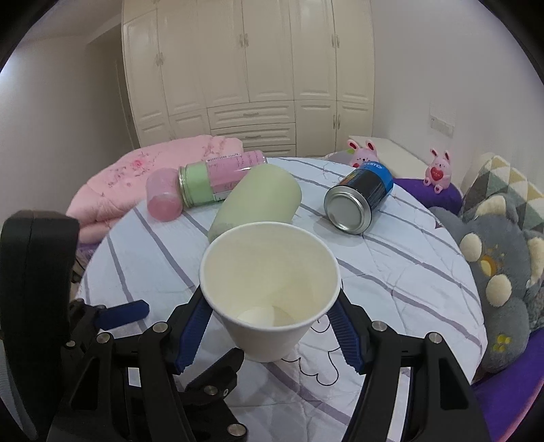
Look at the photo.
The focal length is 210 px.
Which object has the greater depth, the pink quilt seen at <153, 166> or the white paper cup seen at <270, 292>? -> pink quilt
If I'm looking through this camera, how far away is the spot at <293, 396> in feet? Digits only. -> 0.4
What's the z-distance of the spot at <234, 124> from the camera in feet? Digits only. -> 5.5
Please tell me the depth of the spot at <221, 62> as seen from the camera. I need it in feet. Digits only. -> 4.3
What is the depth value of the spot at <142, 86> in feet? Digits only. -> 4.3
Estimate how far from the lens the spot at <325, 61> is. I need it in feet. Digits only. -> 4.3
